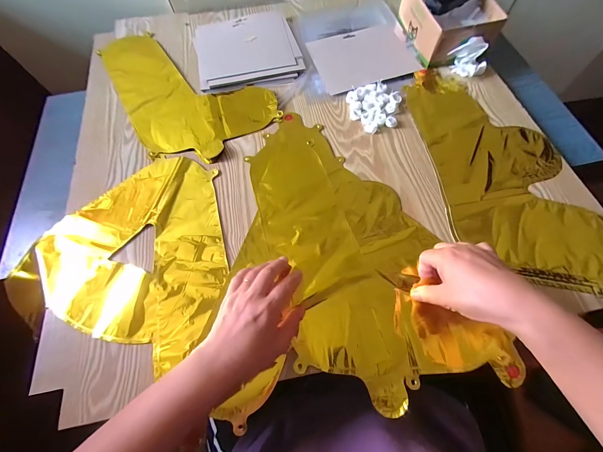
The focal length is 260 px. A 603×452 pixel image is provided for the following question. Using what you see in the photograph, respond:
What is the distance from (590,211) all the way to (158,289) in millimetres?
618

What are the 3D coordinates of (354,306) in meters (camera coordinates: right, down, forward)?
(0.069, 0.104, 0.339)

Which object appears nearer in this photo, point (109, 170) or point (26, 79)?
point (109, 170)

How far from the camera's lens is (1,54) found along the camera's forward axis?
807mm

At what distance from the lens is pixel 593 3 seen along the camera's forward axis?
1.03m

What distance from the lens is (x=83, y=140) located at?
485 mm

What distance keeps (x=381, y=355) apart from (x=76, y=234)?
1.624 ft

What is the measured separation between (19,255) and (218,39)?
0.56 meters

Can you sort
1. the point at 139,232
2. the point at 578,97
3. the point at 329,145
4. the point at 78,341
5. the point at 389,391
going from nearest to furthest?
the point at 389,391
the point at 78,341
the point at 139,232
the point at 329,145
the point at 578,97

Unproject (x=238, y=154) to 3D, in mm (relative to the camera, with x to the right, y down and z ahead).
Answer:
(-110, -124, 459)

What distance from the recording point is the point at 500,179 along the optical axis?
1.337 feet

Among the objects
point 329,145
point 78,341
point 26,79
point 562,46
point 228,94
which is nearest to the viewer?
point 78,341

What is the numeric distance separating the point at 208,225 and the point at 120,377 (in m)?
0.22

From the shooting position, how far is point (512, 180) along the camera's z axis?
406 mm

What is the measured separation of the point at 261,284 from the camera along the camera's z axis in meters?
0.31

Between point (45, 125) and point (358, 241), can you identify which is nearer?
point (358, 241)

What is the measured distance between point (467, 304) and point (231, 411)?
0.28 metres

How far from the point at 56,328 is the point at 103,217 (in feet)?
0.53

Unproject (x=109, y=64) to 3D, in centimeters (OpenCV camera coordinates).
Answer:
(-41.5, -35.0, 56.9)

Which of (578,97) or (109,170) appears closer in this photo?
(109,170)

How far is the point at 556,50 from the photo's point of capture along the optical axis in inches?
45.95

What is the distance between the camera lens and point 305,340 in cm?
32.3

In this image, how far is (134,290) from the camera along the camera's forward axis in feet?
1.19
